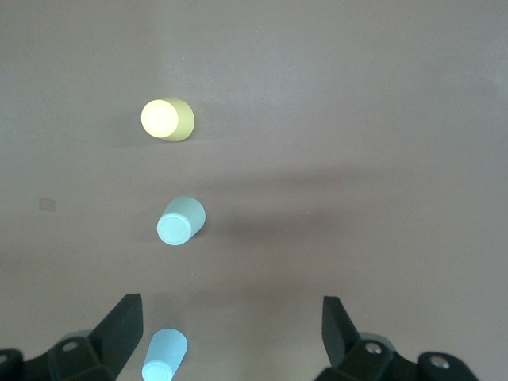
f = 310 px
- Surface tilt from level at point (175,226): 1 deg
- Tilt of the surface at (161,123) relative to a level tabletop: 4 deg
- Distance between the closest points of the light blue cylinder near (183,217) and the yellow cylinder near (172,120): 10.3 centimeters
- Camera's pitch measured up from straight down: 11 deg
